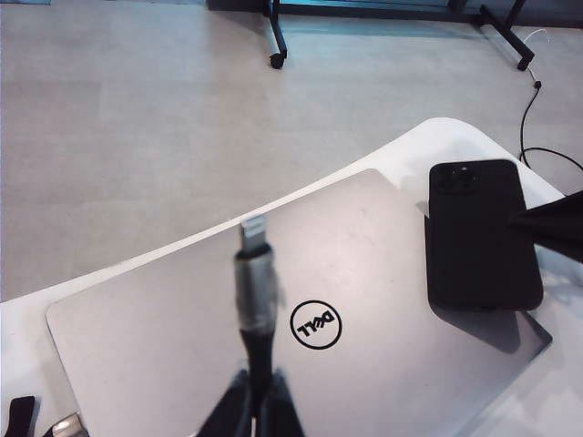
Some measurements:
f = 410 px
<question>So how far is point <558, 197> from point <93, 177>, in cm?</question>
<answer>123.5 centimetres</answer>
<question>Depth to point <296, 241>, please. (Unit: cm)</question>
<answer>36.3 centimetres</answer>
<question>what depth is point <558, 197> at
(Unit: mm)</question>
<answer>477 millimetres</answer>
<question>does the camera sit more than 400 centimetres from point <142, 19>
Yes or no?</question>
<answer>No</answer>
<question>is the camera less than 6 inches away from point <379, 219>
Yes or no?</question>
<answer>No</answer>
